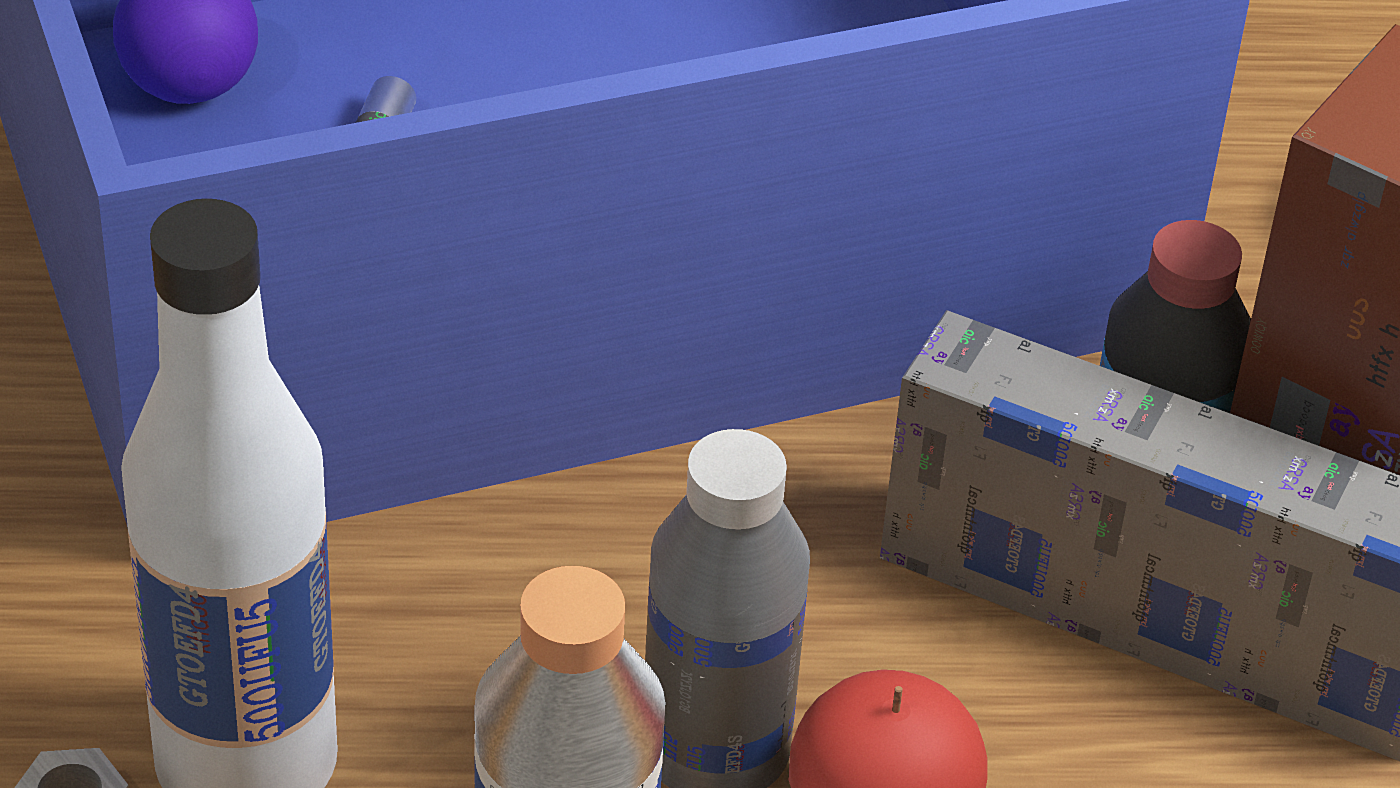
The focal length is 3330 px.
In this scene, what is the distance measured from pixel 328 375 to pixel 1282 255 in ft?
1.048

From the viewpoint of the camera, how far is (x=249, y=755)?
1.051 m

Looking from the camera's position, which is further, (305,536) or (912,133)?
(912,133)

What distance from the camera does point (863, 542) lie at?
1176 millimetres

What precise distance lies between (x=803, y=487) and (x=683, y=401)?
0.174 feet

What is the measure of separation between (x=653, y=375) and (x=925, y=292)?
0.104 metres

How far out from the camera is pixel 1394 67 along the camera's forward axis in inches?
42.12

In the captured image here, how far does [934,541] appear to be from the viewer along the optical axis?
1.151 meters

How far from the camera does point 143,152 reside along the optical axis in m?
1.302

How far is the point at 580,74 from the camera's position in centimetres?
134.8

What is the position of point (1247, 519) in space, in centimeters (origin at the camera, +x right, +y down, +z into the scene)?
(17.7, 4.1, 107.6)

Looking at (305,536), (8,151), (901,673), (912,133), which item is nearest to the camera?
(305,536)

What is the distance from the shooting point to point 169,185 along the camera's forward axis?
40.97 inches

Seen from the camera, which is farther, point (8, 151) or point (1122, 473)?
point (8, 151)

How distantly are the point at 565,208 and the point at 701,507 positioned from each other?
0.463 ft

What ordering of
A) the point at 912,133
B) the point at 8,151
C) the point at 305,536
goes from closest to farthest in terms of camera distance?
1. the point at 305,536
2. the point at 912,133
3. the point at 8,151

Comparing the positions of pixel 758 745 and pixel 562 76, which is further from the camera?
pixel 562 76

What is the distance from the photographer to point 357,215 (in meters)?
1.076

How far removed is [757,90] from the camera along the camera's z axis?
1098mm

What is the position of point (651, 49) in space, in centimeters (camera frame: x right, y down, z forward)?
(-2.0, -14.1, 136.1)

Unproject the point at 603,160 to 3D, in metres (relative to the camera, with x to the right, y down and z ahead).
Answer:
(-0.032, -0.077, 1.096)

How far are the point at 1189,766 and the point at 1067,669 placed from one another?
5.6 centimetres

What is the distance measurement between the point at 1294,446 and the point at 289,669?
0.335 meters
